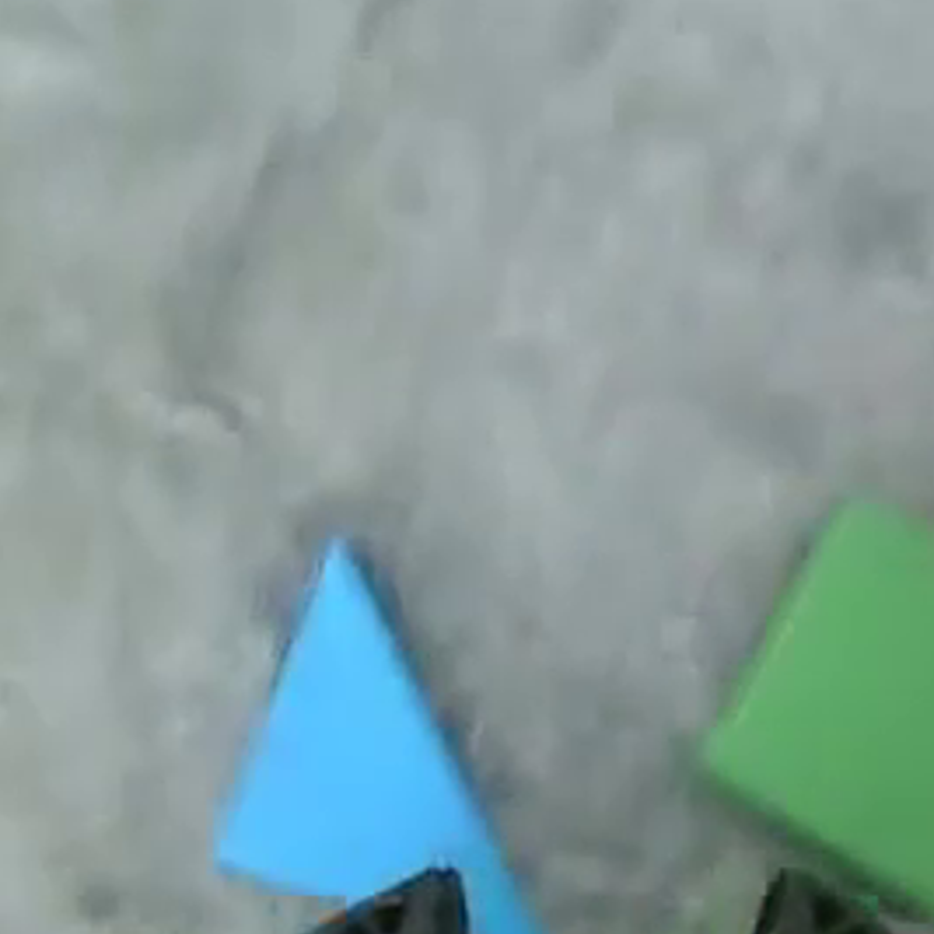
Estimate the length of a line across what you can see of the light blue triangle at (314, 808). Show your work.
Real span ≈ 2.5 cm
Edges: (215, 856), (449, 745)
Span in the image = √((449 − 215)² + (856 − 745)²) = 259 px
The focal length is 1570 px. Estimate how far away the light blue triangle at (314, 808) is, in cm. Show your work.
Distance = focal length × real span ÷ span in the image = 1570 × 2.5 ÷ 259 = 15.2 cm
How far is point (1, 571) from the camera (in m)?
0.159
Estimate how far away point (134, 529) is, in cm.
16.2
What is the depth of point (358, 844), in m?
0.156
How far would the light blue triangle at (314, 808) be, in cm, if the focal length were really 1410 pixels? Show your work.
Distance = focal length × real span ÷ span in the image = 1410 × 2.5 ÷ 259 = 13.6 cm
